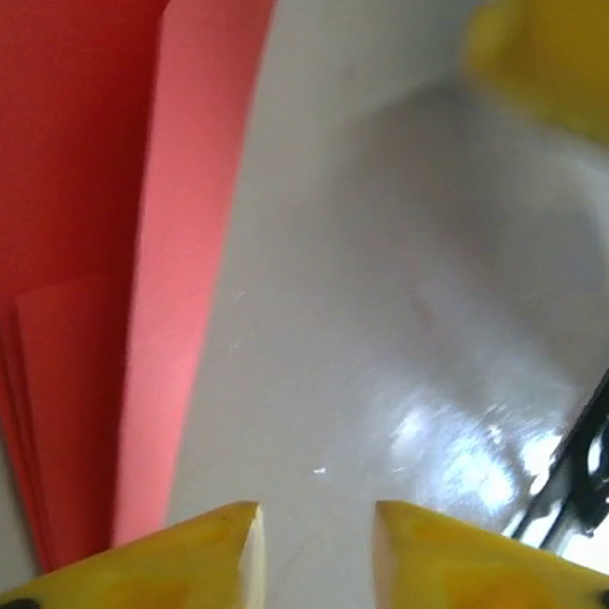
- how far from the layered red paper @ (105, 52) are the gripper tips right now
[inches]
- Something like 3.5 inches.
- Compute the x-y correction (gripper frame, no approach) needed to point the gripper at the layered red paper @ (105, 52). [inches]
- Move the gripper 1.5 inches to the left and 2.6 inches up.
